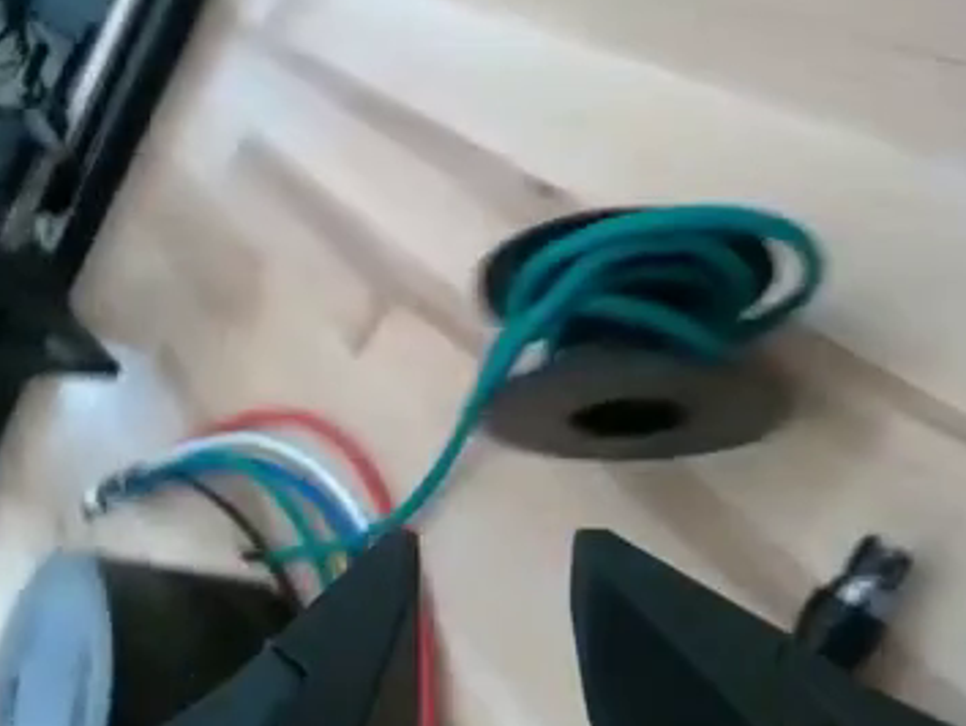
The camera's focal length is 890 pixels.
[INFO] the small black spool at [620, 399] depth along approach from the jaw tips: 8.0 centimeters
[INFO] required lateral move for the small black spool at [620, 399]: Right
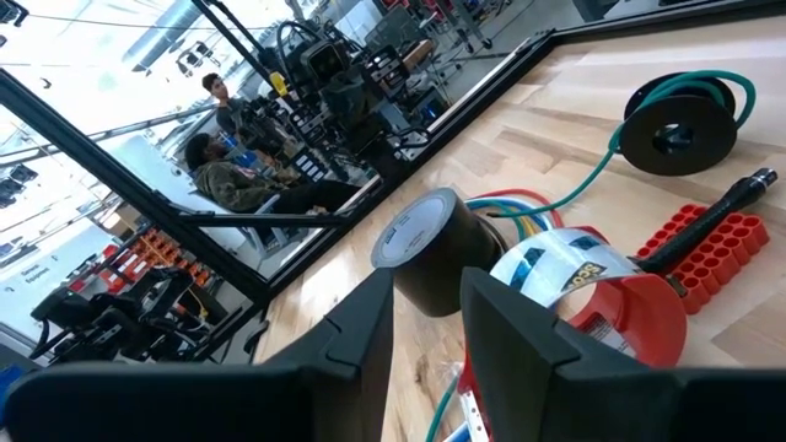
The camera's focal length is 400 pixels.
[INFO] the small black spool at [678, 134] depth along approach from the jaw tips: 18.7 centimeters
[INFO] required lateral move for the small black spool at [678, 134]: Right
